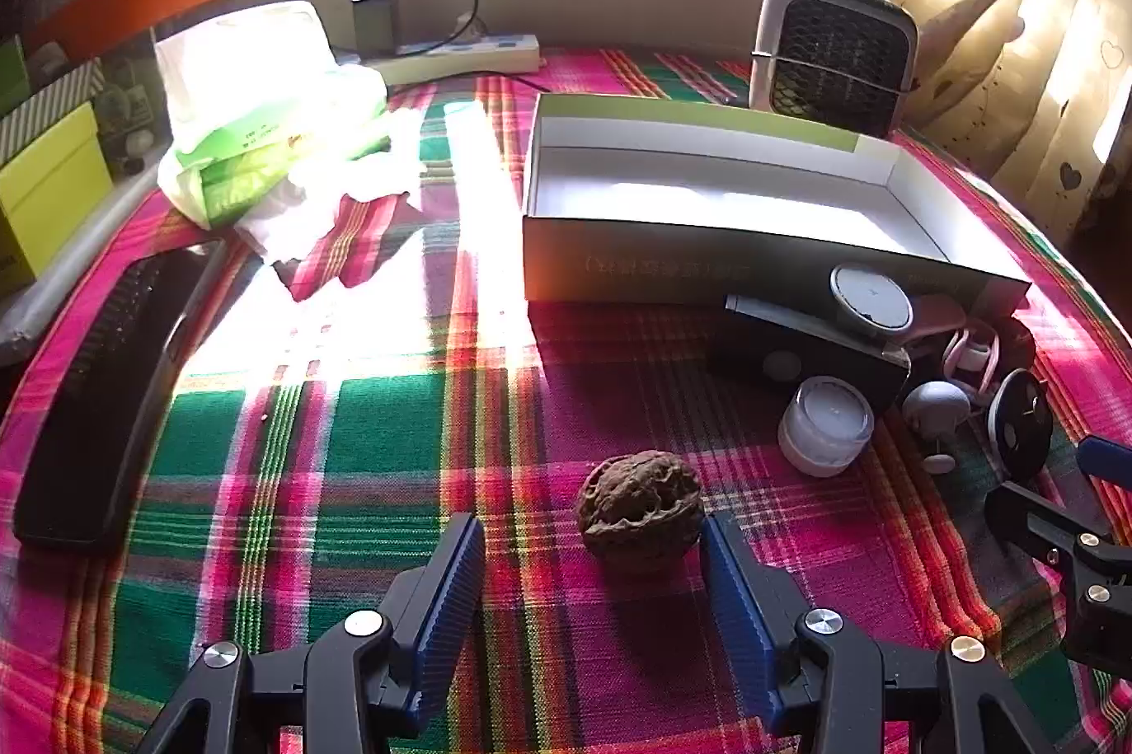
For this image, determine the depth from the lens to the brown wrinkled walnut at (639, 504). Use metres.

roughly 0.112 m

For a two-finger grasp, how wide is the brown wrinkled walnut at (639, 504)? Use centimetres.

roughly 2.9 cm

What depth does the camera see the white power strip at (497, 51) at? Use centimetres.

roughly 37.1 cm

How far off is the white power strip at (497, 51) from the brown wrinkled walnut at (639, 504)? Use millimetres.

roughly 428 mm

